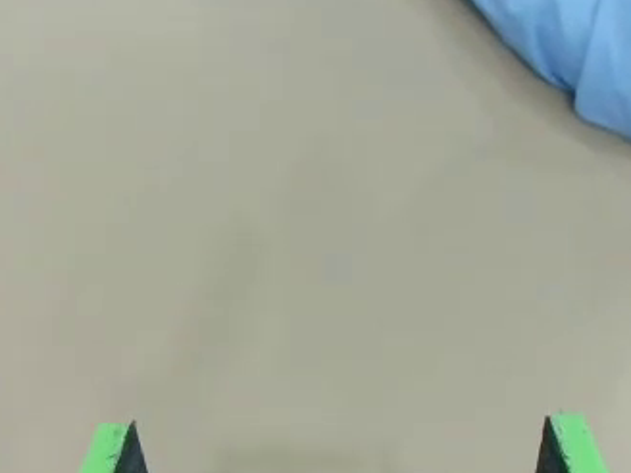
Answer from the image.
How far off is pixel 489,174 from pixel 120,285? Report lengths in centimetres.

Approximately 28.7 centimetres.

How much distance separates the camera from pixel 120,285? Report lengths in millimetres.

Approximately 474 millimetres.

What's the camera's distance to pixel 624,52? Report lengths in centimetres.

Approximately 49.2 centimetres.

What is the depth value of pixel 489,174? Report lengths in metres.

Approximately 0.527 metres.

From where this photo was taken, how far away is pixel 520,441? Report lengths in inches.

Approximately 18.0 inches.

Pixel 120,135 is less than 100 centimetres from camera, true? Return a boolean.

True

